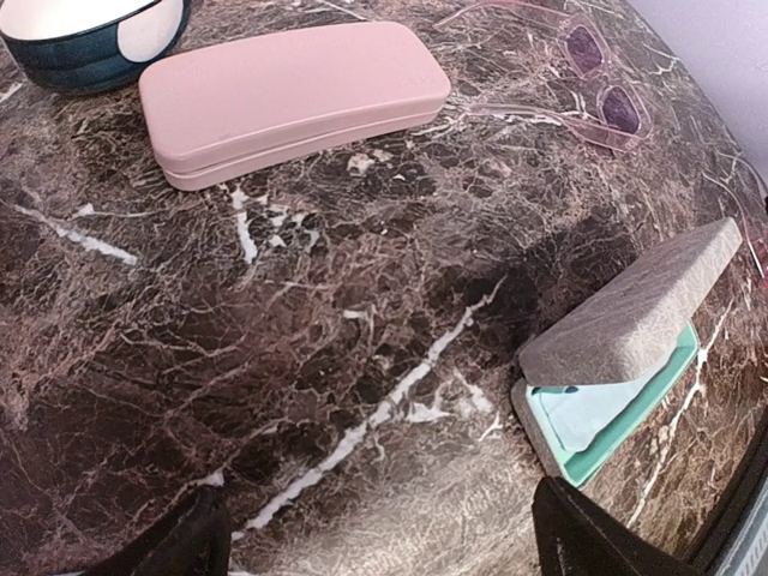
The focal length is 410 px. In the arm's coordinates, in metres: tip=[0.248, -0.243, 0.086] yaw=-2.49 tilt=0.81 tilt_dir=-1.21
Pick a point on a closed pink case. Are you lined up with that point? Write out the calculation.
Closed pink case: pixel (294, 102)
Where the gripper would land if lowered straight down: (331, 477)
Offset right in the picture ≈ -0.028 m
Offset up in the picture ≈ 0.164 m
Picture right, in the arm's axes = (cos(yaw), sin(yaw)) = (cos(-2.49), sin(-2.49)) = (-0.795, -0.606)
Picture up, in the arm's axes = (-sin(yaw), cos(yaw)) = (0.606, -0.795)
Move = offset right × picture right + offset up × picture up = -0.028 × (-0.795, -0.606) + 0.164 × (0.606, -0.795) = (0.122, -0.113) m
Target = tip + move = (0.248, -0.243) + (0.122, -0.113) = (0.370, -0.356) m
Length of the move = √(0.122² + (-0.113)²) = 0.166 m
Lined up (within 0.02 m)? 0.166 ≥ 0.02, so no
